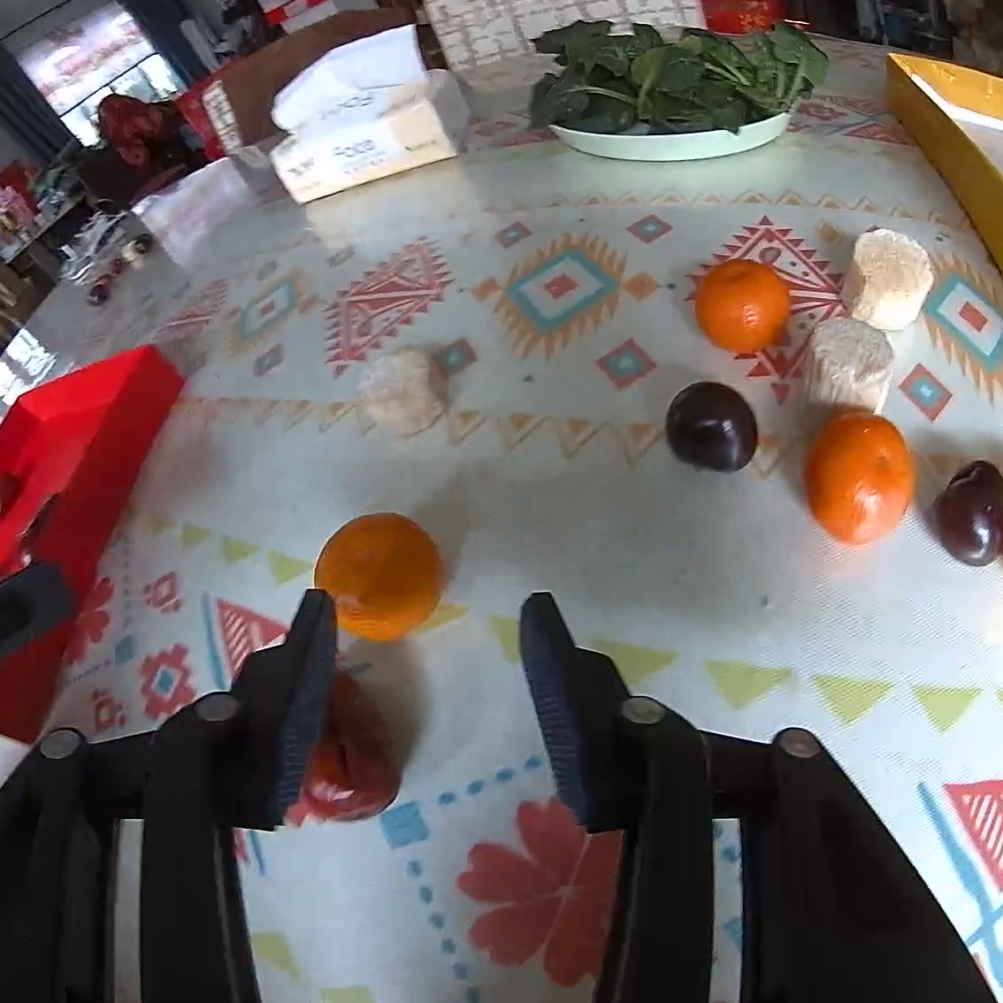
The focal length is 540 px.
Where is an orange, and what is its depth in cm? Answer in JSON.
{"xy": [380, 575], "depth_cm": 14.1}
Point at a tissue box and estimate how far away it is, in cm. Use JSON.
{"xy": [363, 136], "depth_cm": 33.6}
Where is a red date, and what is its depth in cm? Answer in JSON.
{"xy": [349, 765], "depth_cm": 12.5}
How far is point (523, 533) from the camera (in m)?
0.161
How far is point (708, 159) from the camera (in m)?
0.235
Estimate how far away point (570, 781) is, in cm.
7.3
